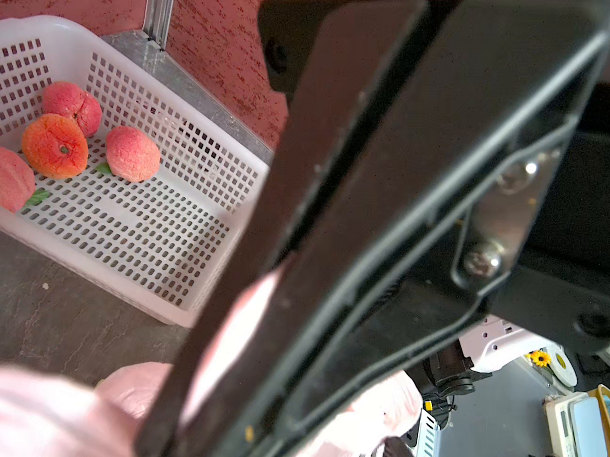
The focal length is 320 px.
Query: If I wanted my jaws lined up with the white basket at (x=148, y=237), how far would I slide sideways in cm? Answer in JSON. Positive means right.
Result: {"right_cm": -22.1}
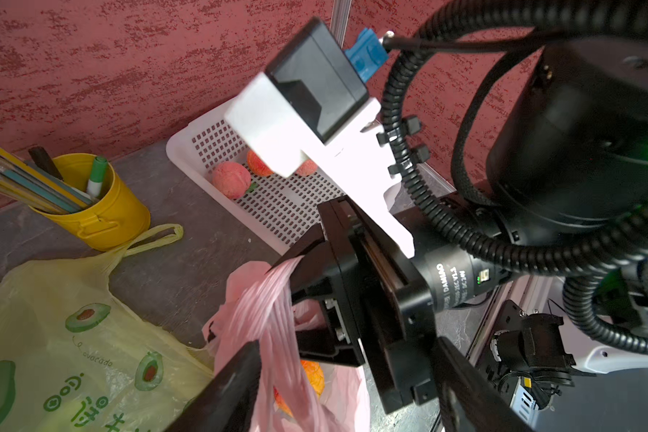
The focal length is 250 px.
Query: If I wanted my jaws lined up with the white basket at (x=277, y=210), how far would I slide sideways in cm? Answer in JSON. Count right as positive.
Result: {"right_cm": -13.9}
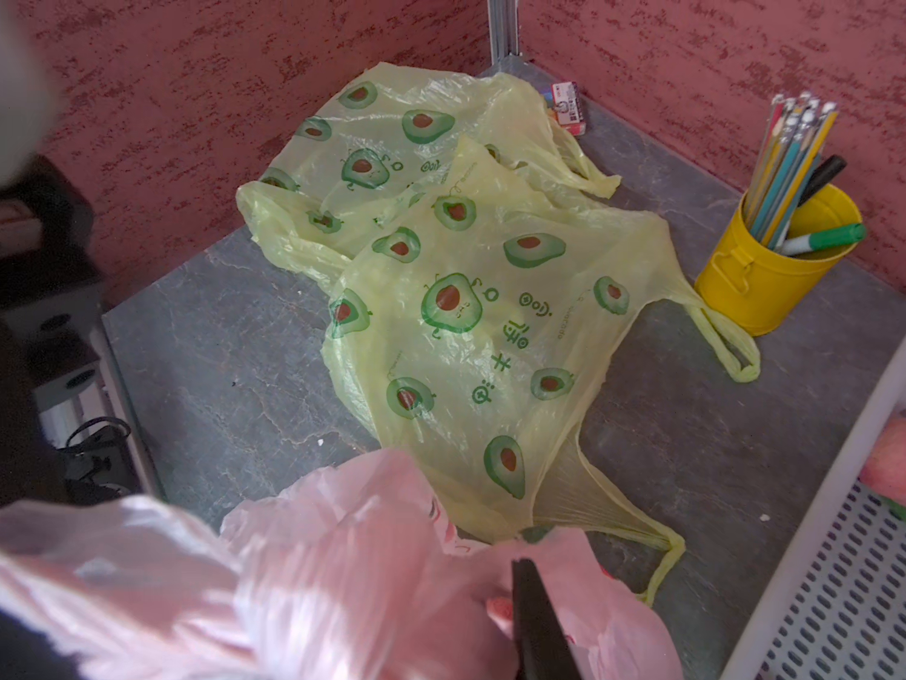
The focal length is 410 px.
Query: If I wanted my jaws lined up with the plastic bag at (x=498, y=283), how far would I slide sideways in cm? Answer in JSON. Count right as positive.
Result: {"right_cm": 1.1}
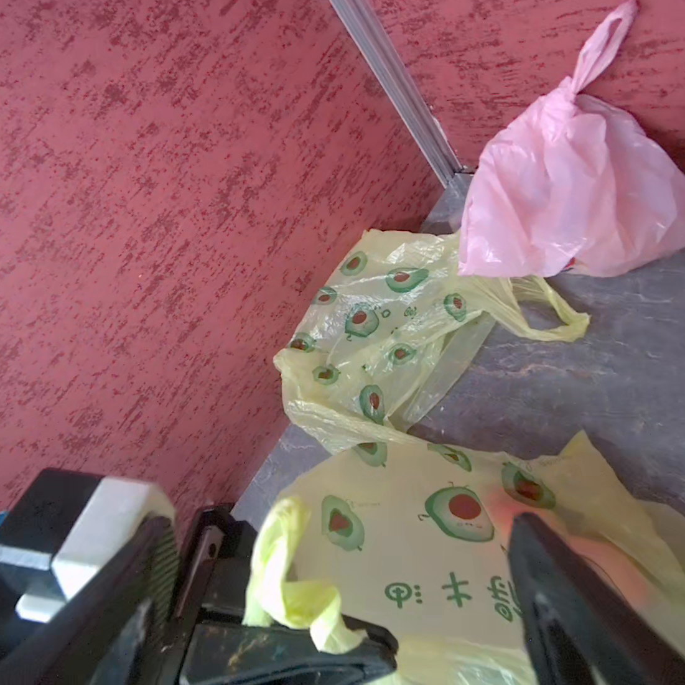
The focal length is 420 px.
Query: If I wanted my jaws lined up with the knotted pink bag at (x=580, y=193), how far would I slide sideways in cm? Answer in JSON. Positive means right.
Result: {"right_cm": 24.6}
